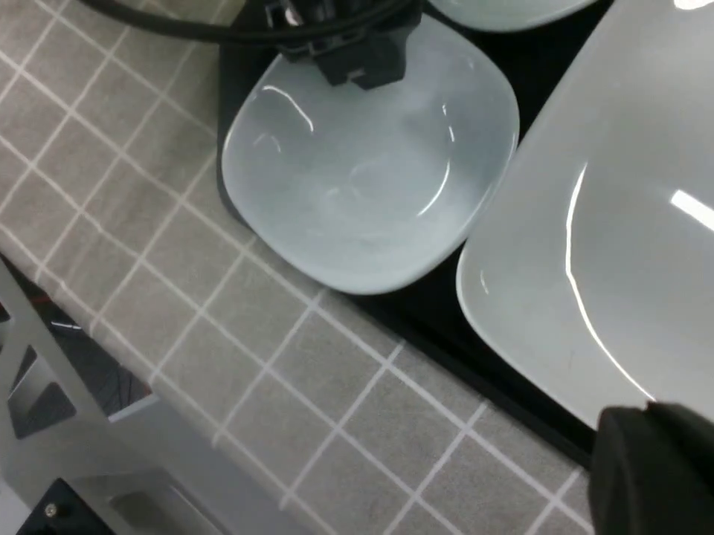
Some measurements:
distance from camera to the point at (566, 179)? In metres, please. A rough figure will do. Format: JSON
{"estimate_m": 0.30}
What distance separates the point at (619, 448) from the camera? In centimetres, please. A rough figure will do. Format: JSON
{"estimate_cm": 9}
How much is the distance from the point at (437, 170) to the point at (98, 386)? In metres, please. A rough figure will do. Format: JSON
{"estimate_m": 0.42}
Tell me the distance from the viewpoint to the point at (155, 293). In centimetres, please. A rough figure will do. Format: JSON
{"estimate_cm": 37}
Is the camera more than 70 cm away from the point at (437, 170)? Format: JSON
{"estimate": false}
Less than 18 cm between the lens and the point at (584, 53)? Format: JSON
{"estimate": false}
